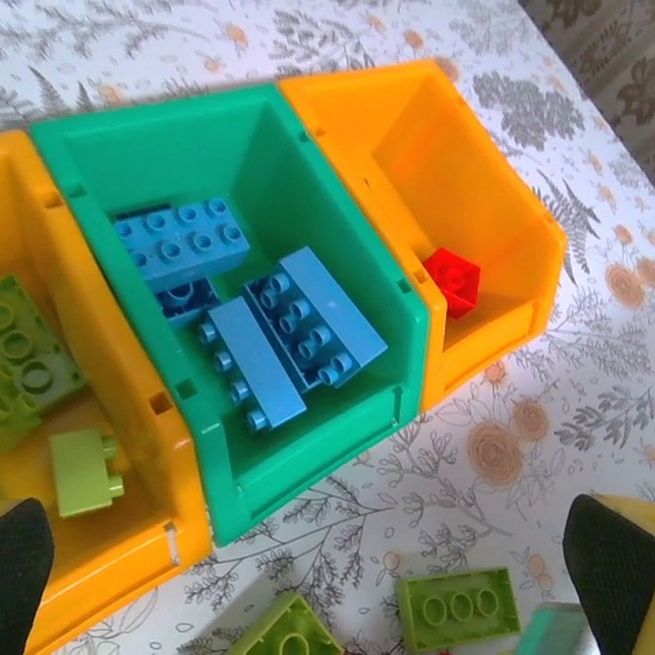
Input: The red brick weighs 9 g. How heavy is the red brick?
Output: 9 g
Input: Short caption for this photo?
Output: Toy bricks sorted into colorful bins
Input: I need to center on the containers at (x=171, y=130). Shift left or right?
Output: Left, I think.
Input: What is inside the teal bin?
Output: Blue toy bricks
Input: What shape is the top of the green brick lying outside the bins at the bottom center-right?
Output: It is rectangular.
